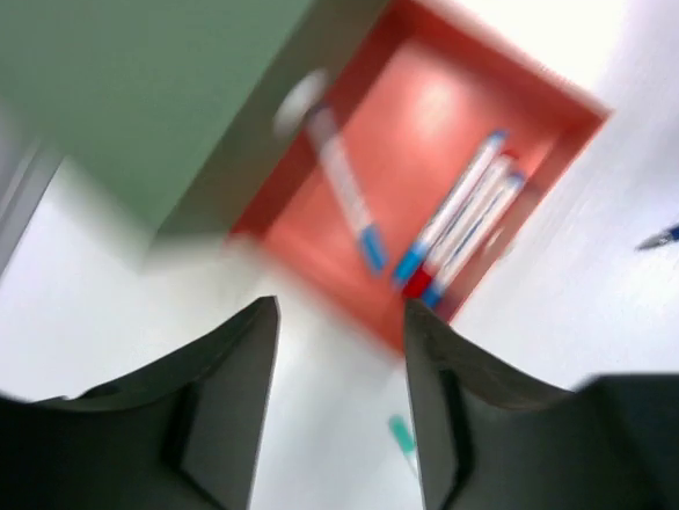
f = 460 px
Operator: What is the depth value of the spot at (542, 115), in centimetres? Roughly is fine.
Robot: about 29 centimetres
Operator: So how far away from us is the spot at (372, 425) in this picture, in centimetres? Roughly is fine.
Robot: about 41 centimetres
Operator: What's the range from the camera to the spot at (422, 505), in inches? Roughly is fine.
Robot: about 16 inches
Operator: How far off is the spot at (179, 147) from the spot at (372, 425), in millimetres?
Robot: about 310 millimetres
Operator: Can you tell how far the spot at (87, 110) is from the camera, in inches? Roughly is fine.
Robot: about 8 inches
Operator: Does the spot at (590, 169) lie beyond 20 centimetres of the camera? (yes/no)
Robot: yes
